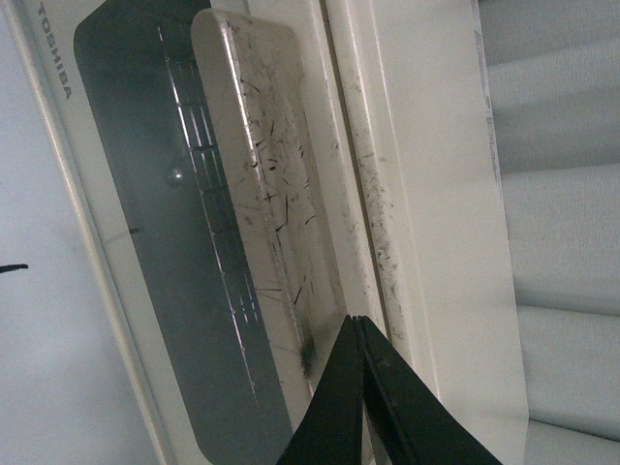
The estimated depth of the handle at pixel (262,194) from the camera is 8.6cm.
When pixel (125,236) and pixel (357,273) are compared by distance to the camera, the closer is pixel (357,273).
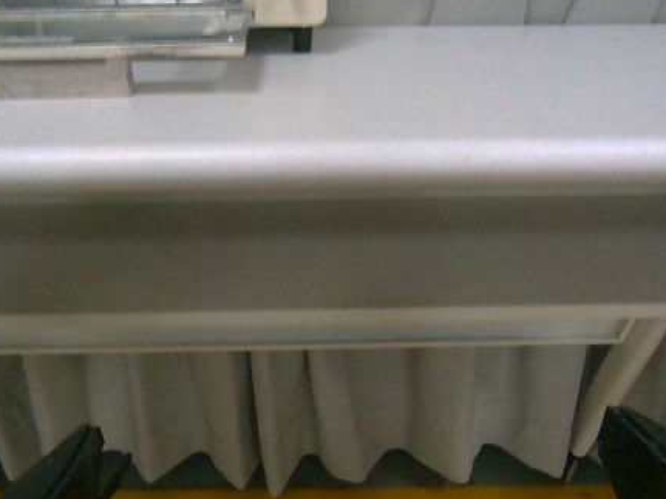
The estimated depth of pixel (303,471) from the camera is 94.6cm.
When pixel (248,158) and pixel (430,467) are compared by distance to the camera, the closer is pixel (248,158).
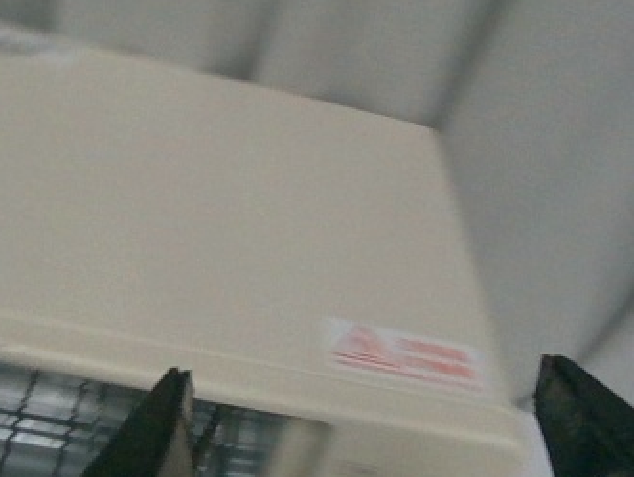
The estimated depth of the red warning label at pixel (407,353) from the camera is 25.1cm.
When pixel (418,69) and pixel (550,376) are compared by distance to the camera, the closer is pixel (550,376).
